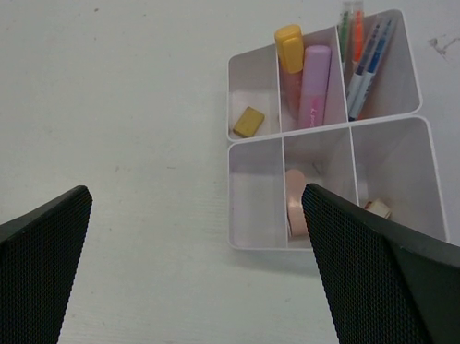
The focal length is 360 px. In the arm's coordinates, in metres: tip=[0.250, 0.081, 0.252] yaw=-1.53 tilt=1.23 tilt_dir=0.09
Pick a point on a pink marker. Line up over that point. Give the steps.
Pink marker: pixel (317, 86)
Where the gripper would land: (230, 237)
Gap right in the image ≈ 0.089 m
Gap up in the image ≈ 0.134 m
Image right, in the arm's axes = (cos(yaw), sin(yaw)) = (cos(-1.53), sin(-1.53)) = (0.041, -0.999)
Image up, in the arm's axes = (-sin(yaw), cos(yaw)) = (0.999, 0.041)
Move = gap right · image right + gap up · image up = 0.089 · (0.041, -0.999) + 0.134 · (0.999, 0.041) = (0.138, -0.083) m
Target = tip + move = (0.250, 0.081) + (0.138, -0.083) = (0.388, -0.002) m
Distance to move = √(0.138² + (-0.083)²) = 0.161 m
Lined up to begin with (within 0.02 m)? 0.161 ≥ 0.02, so no
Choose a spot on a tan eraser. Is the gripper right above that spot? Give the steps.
Tan eraser: pixel (248, 120)
Where the gripper would land: (230, 237)
Gap right in the image ≈ 0.022 m
Gap up in the image ≈ 0.126 m
Image right, in the arm's axes = (cos(yaw), sin(yaw)) = (cos(-1.53), sin(-1.53)) = (0.041, -0.999)
Image up, in the arm's axes = (-sin(yaw), cos(yaw)) = (0.999, 0.041)
Move = gap right · image right + gap up · image up = 0.022 · (0.041, -0.999) + 0.126 · (0.999, 0.041) = (0.127, -0.017) m
Target = tip + move = (0.250, 0.081) + (0.127, -0.017) = (0.377, 0.064) m
Distance to move = √(0.127² + (-0.017)²) = 0.128 m
Lined up (within 0.02 m)? 0.128 ≥ 0.02, so no
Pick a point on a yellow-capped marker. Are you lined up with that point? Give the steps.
Yellow-capped marker: pixel (289, 50)
Where the gripper would land: (230, 237)
Gap right in the image ≈ 0.062 m
Gap up in the image ≈ 0.155 m
Image right, in the arm's axes = (cos(yaw), sin(yaw)) = (cos(-1.53), sin(-1.53)) = (0.041, -0.999)
Image up, in the arm's axes = (-sin(yaw), cos(yaw)) = (0.999, 0.041)
Move = gap right · image right + gap up · image up = 0.062 · (0.041, -0.999) + 0.155 · (0.999, 0.041) = (0.157, -0.056) m
Target = tip + move = (0.250, 0.081) + (0.157, -0.056) = (0.407, 0.025) m
Distance to move = √(0.157² + (-0.056)²) = 0.167 m
Lined up (within 0.02 m)? 0.167 ≥ 0.02, so no
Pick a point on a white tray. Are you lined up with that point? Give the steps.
White tray: pixel (391, 160)
Where the gripper would land: (230, 237)
Gap right in the image ≈ 0.144 m
Gap up in the image ≈ 0.059 m
Image right, in the arm's axes = (cos(yaw), sin(yaw)) = (cos(-1.53), sin(-1.53)) = (0.041, -0.999)
Image up, in the arm's axes = (-sin(yaw), cos(yaw)) = (0.999, 0.041)
Move = gap right · image right + gap up · image up = 0.144 · (0.041, -0.999) + 0.059 · (0.999, 0.041) = (0.065, -0.141) m
Target = tip + move = (0.250, 0.081) + (0.065, -0.141) = (0.315, -0.060) m
Distance to move = √(0.065² + (-0.141)²) = 0.155 m
Lined up (within 0.02 m)? 0.155 ≥ 0.02, so no
